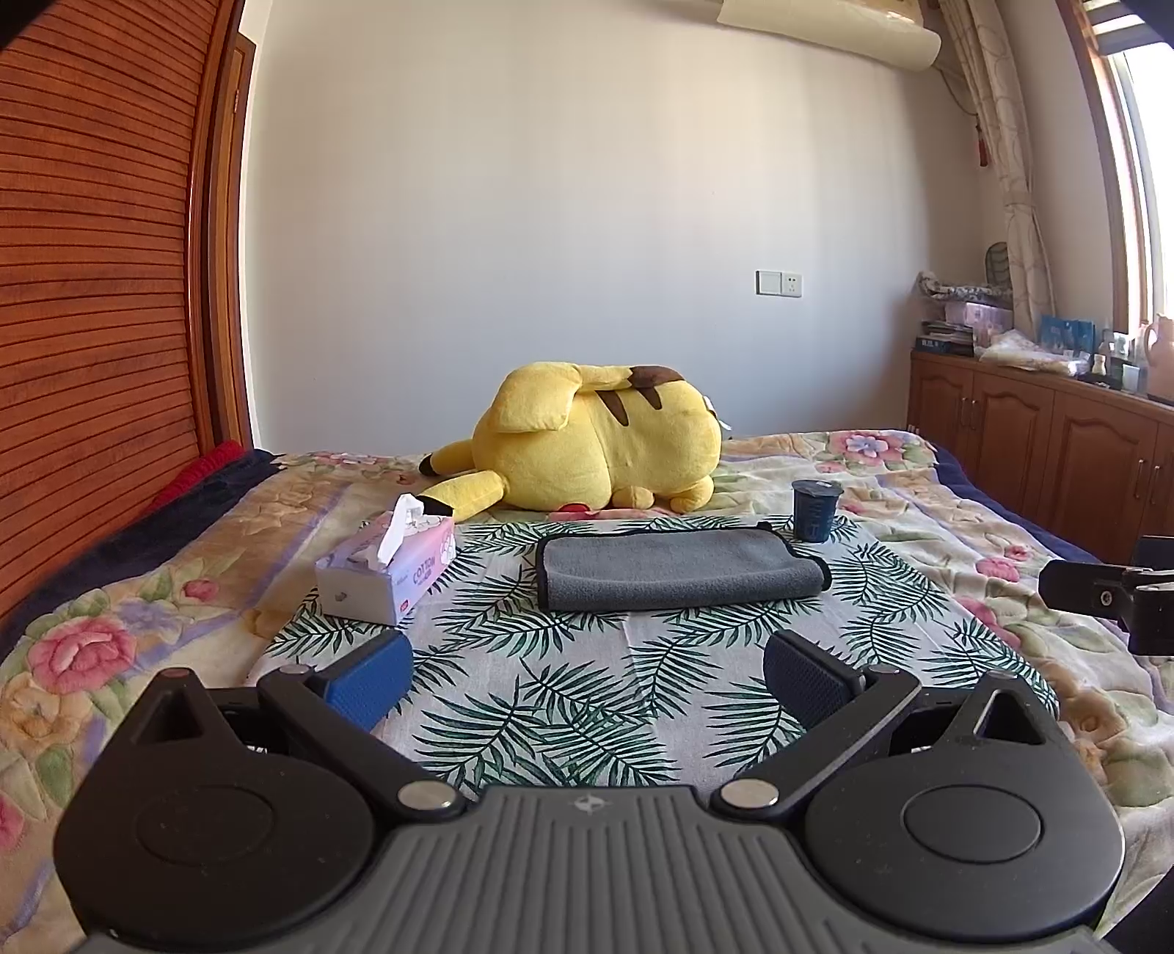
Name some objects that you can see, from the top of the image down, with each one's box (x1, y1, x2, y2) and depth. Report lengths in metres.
white wall socket: [781, 273, 803, 298], 1.686 m
pink tissue box: [945, 302, 1014, 349], 1.434 m
white plastic bag: [980, 330, 1090, 376], 1.271 m
wooden cabinet: [908, 361, 974, 455], 1.624 m
yellow plush toy: [420, 363, 721, 521], 0.768 m
wooden cabinet: [960, 373, 1054, 519], 1.283 m
red cloth: [144, 440, 244, 514], 0.812 m
dark blue cup: [792, 479, 842, 543], 0.627 m
pink tissue box: [315, 512, 456, 625], 0.458 m
leaf print cloth: [250, 516, 1056, 795], 0.385 m
gray towel: [538, 525, 831, 612], 0.546 m

